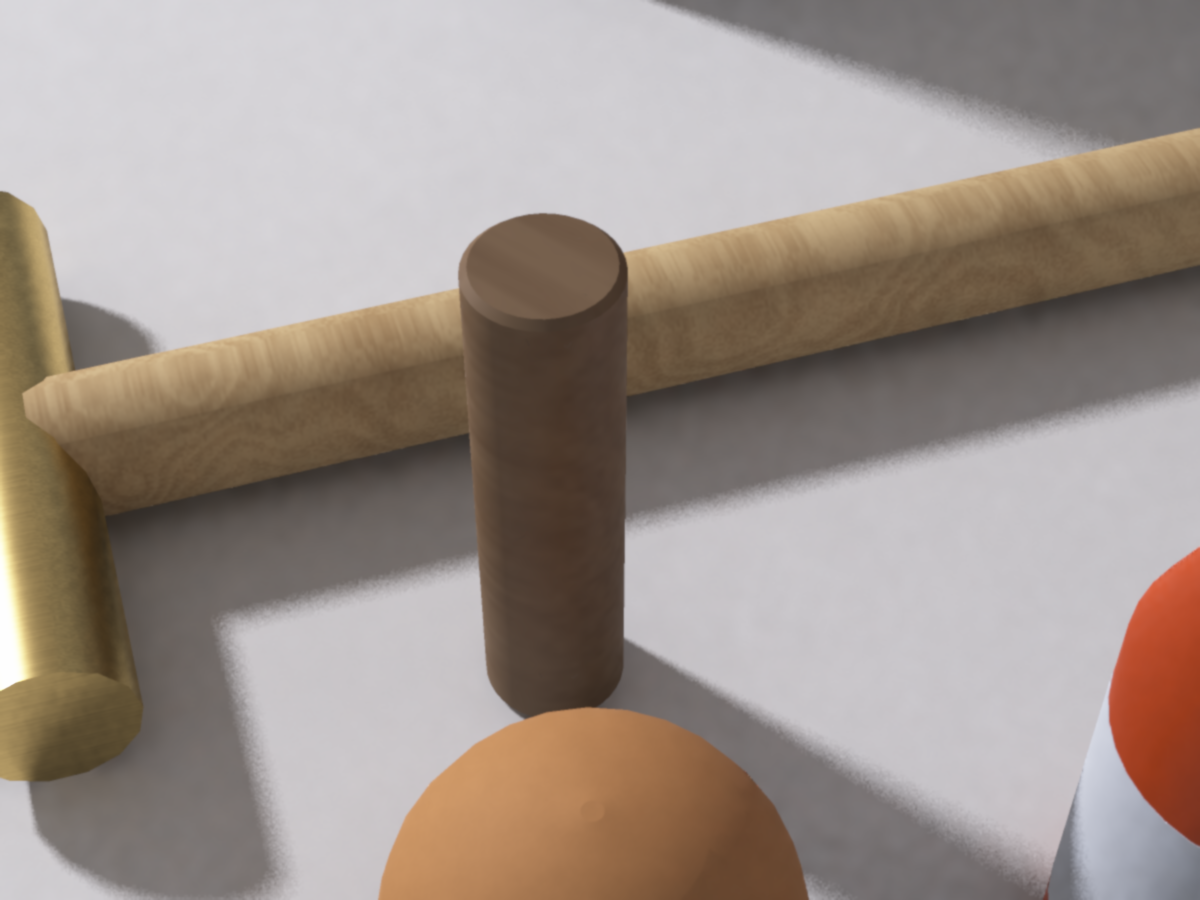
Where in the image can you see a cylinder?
[548,455]

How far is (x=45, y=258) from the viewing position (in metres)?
0.376

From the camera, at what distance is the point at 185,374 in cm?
34.7

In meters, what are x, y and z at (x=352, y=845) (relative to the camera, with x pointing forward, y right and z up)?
(0.317, -0.037, -0.059)

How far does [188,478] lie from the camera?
1.140 ft

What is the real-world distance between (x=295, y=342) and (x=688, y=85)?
0.402ft

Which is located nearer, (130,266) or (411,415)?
(411,415)

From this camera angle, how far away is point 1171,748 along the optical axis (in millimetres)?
242

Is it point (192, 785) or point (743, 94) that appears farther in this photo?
point (743, 94)

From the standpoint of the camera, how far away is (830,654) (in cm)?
34.0

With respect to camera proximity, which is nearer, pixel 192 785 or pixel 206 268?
pixel 192 785

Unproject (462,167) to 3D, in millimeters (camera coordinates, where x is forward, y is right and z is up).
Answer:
(419, -27, 56)

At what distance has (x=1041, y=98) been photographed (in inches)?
17.02

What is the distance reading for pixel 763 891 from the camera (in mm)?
259

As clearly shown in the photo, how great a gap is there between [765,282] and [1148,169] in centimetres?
7.5

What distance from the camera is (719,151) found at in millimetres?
422

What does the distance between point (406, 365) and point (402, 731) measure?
0.201ft

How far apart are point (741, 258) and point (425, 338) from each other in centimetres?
5.7
